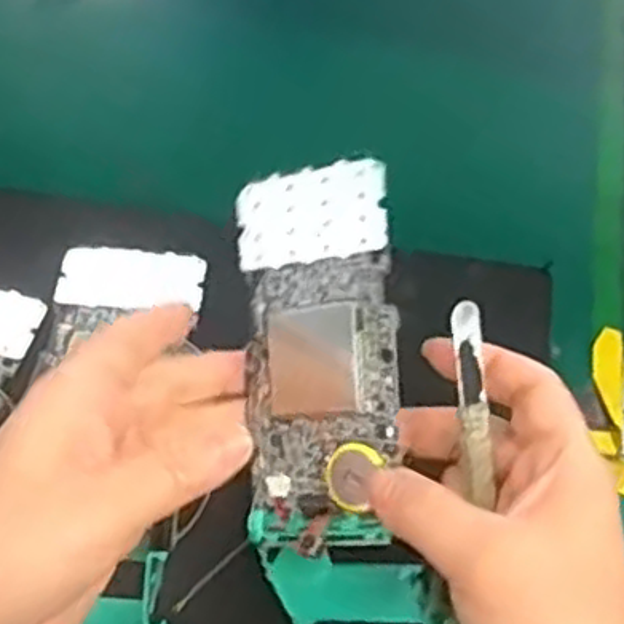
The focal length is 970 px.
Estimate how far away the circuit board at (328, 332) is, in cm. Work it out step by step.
Endpoints: (302, 168), (325, 547)
Physical span: about 14.1 cm
Span in pixels = sqrt((325 - 302)^2 + (547 - 168)^2) = 380 px
Distance = focal length * physical span / span in pixels = 970 * 14.1 / 380 = 36.0 cm
